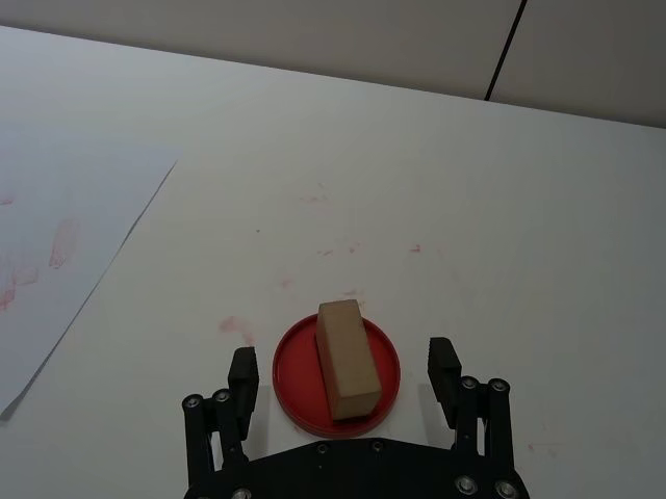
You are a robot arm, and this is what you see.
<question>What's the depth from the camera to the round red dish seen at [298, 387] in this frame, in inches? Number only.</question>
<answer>8.3</answer>
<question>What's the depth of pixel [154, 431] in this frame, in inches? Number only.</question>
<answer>8.0</answer>
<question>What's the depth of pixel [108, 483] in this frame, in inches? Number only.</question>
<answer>7.4</answer>
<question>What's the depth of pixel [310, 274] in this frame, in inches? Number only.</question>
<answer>10.6</answer>
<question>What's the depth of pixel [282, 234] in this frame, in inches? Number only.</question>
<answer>11.3</answer>
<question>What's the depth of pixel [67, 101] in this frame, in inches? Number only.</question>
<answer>13.6</answer>
